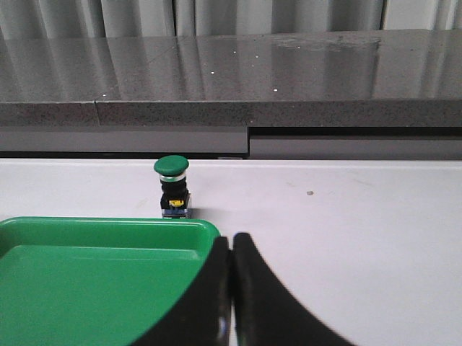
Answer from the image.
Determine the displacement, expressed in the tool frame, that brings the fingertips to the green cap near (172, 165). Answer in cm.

6.7 centimetres left; 6.7 centimetres down; 26.7 centimetres forward

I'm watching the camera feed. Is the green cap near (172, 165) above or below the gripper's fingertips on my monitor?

above

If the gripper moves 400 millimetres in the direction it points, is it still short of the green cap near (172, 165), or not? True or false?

false

